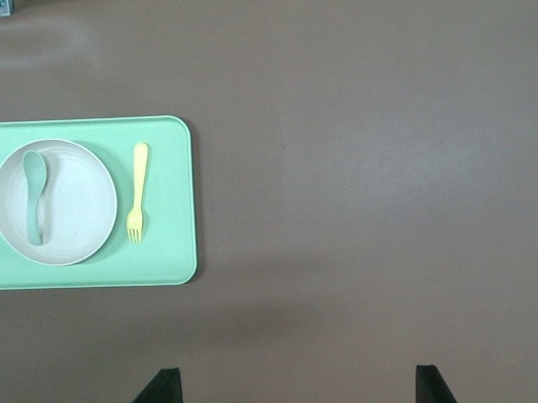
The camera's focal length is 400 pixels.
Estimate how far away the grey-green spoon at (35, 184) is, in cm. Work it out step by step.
Real span ≈ 14.6 cm
Opposite edges: (34, 151), (39, 244)
Span in the image = √((39 − 34)² + (244 − 151)²) = 93 px
Distance from the camera = focal length × real span / span in the image = 400 × 14.6 / 93 = 62.8 cm
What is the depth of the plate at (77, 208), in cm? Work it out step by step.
Real span ≈ 19.7 cm
Opposite edges: (55, 140), (55, 265)
Span in the image = 265 − 140 = 125 px
Distance from the camera = focal length × real span / span in the image = 400 × 19.7 / 125 = 63.0 cm
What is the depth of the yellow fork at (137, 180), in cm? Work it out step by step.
Real span ≈ 15.6 cm
Opposite edges: (133, 242), (140, 143)
Span in the image = √((140 − 133)² + (242 − 143)²) = 99 px
Distance from the camera = focal length × real span / span in the image = 400 × 15.6 / 99 = 63.0 cm
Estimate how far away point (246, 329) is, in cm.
64.1
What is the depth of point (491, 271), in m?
0.624
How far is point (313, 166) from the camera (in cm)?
62.2
